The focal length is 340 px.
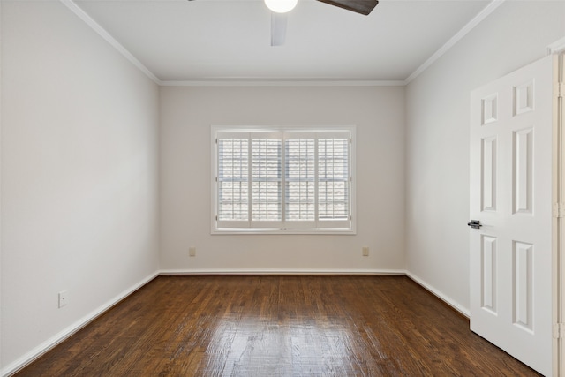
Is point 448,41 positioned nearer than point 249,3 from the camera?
No

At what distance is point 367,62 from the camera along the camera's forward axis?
4094mm

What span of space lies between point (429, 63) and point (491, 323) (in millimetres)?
2893

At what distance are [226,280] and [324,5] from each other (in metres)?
3.43

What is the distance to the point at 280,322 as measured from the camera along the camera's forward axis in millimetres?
3061

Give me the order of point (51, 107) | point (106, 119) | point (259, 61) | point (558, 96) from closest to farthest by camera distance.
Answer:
point (558, 96), point (51, 107), point (106, 119), point (259, 61)

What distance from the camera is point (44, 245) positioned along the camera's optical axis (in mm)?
2494

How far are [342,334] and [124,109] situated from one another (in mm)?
3203

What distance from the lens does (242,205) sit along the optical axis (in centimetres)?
484

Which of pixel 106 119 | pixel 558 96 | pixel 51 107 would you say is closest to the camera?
pixel 558 96

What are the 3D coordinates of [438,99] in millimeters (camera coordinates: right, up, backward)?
(1758, 1006, -3846)

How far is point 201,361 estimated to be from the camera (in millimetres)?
2365

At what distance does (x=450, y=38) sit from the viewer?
3445 mm

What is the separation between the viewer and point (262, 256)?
15.8 feet

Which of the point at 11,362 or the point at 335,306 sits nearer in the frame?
the point at 11,362

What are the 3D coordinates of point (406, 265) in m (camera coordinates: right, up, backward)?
(1.75, -1.08, -4.80)

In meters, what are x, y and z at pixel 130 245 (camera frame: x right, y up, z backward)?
(-1.75, -0.66, -3.93)

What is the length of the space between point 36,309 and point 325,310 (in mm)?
2401

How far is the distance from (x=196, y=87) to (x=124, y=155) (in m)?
1.57

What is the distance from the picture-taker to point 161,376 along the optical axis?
2.18m

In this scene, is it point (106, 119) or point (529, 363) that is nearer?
point (529, 363)

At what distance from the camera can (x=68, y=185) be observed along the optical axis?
2.78 m

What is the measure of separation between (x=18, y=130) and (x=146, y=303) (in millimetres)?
2131
